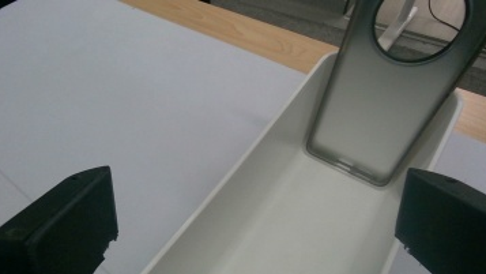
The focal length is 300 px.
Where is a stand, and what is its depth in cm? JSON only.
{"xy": [390, 102], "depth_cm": 22.4}
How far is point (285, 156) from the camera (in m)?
0.26
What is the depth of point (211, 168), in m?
0.29
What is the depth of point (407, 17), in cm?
141.7
